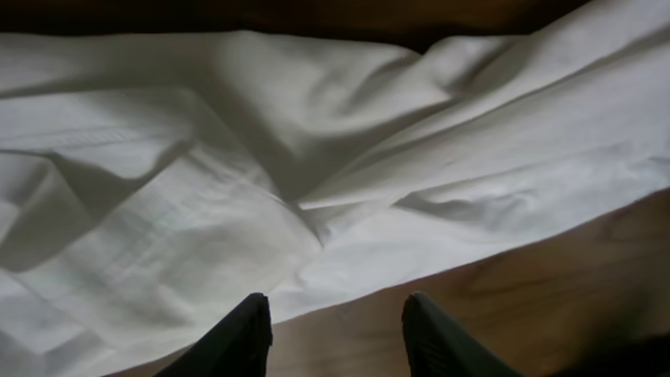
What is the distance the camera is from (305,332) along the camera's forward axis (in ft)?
0.738

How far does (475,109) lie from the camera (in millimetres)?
175

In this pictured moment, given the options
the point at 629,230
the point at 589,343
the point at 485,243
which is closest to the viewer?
the point at 485,243

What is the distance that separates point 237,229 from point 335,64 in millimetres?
95

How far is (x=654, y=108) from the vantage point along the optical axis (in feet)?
0.742

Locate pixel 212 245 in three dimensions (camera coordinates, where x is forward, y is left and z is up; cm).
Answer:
(17.0, 6.1, -2.8)

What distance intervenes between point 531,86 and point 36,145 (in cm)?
23.3

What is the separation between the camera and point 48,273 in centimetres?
15.5

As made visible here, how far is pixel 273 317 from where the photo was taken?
0.211m

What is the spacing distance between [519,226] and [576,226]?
0.247 ft

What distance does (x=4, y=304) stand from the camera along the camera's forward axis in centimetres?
16.4

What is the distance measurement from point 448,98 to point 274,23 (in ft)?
0.302

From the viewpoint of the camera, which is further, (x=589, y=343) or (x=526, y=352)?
(x=589, y=343)

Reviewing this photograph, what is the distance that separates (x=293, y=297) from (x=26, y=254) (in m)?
0.132

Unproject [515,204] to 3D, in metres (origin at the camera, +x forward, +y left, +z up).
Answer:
(0.218, -0.117, -0.010)

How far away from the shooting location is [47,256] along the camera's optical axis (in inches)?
6.05

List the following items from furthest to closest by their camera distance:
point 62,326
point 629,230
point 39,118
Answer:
1. point 629,230
2. point 62,326
3. point 39,118

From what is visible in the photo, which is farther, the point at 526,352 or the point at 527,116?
the point at 526,352

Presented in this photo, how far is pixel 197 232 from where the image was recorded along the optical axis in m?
0.167

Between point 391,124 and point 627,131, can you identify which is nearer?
point 391,124

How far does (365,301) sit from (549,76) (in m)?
0.173

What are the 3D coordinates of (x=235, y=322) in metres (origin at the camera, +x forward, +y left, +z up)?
(0.073, 0.021, -0.029)

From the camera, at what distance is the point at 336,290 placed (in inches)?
8.61
